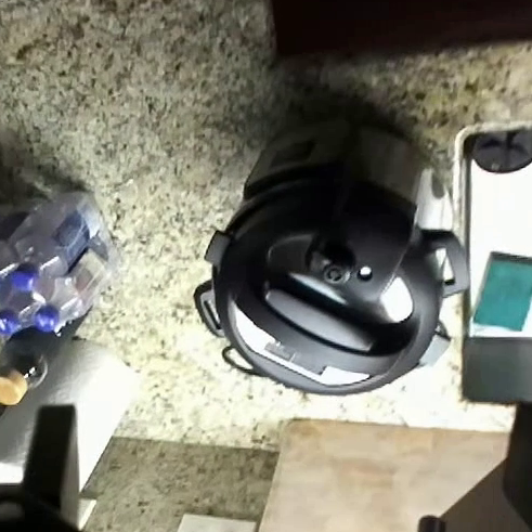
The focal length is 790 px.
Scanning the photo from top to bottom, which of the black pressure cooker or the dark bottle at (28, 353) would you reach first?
the black pressure cooker
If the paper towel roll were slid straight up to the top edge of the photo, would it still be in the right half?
no
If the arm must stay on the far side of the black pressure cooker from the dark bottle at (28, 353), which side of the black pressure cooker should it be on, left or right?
right
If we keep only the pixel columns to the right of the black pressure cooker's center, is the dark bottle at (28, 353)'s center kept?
no
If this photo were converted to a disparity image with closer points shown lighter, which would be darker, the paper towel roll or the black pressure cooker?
the paper towel roll
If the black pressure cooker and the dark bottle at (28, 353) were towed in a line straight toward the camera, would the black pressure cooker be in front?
yes
